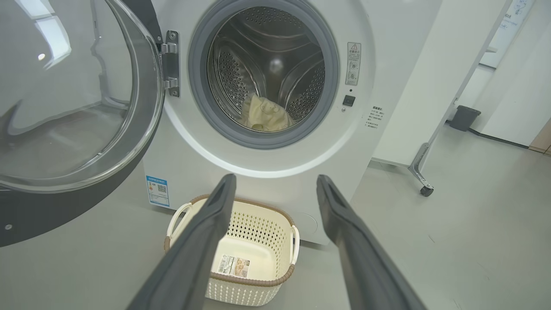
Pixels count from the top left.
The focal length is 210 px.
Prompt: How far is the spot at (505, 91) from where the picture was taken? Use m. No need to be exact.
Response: 2.62m

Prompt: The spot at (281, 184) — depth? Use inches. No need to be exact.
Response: 22in

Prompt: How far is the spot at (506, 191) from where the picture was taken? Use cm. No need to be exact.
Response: 134cm

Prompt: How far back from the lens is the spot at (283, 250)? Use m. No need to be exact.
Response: 0.55m

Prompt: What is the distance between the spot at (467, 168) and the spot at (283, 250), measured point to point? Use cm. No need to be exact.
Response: 179cm

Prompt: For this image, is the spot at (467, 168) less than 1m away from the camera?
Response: no

